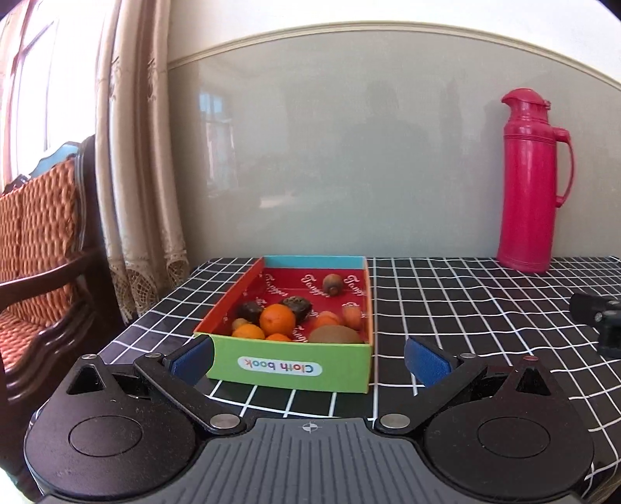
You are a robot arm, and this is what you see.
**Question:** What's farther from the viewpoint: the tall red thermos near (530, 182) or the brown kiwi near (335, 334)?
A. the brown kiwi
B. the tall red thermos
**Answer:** B.

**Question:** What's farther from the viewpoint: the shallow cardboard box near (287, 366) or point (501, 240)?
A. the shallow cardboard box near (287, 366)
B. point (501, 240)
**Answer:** B.

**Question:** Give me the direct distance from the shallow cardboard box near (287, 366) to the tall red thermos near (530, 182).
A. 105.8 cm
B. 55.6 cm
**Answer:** B.

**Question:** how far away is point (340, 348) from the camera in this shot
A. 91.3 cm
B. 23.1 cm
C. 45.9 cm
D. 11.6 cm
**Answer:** B.

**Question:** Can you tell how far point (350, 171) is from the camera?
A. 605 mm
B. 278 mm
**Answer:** A.

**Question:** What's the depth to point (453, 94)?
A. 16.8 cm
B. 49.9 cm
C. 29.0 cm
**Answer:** B.

